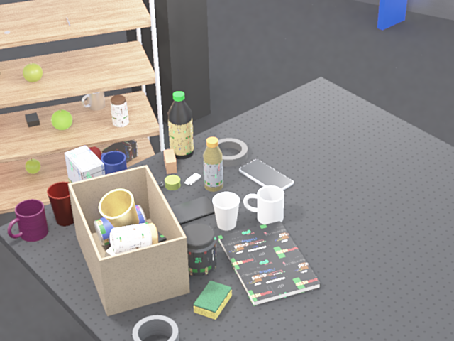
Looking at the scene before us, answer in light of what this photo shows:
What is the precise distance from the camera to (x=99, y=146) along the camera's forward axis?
3635 mm

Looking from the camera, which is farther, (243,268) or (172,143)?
(172,143)

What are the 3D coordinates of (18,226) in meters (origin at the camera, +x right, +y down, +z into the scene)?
(-0.525, 0.140, 2.156)

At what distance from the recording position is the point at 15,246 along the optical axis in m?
2.155

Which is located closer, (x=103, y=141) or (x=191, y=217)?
(x=191, y=217)

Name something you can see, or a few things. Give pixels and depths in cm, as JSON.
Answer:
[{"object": "sponge", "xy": [212, 300], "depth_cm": 195.0}, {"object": "cup", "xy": [118, 207], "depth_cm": 201.8}]

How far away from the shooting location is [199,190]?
2328 mm

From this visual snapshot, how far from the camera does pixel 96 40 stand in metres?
4.455

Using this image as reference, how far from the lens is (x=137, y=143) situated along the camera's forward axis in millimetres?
3647

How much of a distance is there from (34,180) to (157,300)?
1.612 meters

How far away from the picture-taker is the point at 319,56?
4.276 m

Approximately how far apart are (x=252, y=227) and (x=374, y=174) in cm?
42.0

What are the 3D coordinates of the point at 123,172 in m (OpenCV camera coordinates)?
(-0.257, 0.006, 2.116)

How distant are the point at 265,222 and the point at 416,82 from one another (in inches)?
82.28

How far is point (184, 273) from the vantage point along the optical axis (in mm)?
1970

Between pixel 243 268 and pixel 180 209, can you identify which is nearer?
pixel 243 268

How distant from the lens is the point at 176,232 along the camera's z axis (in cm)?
197.2

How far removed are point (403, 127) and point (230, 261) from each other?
2.575 ft
